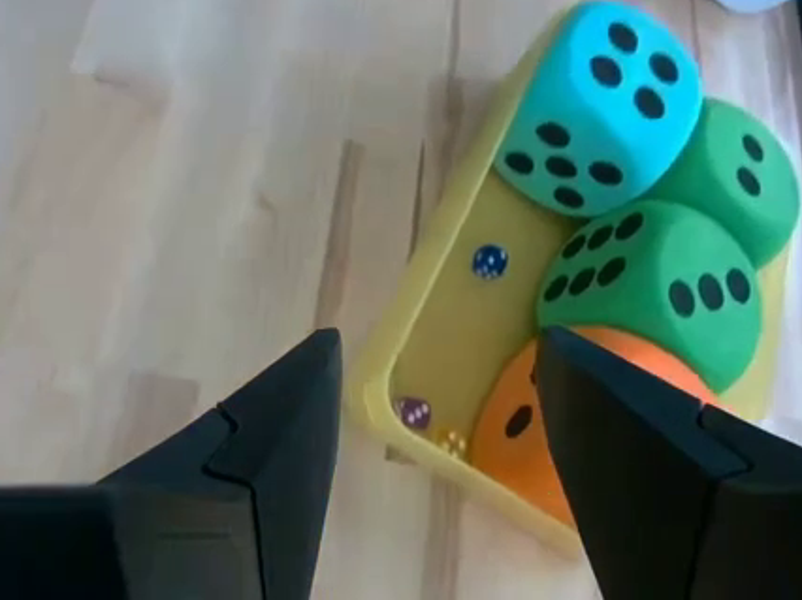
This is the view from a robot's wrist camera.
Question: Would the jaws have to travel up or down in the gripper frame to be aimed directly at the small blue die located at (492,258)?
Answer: down

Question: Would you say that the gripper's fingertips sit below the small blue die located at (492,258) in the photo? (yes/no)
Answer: yes

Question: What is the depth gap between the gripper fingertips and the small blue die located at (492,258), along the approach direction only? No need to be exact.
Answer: approx. 21 centimetres

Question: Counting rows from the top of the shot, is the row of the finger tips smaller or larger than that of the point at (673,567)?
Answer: smaller

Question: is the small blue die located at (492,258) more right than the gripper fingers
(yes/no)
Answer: yes

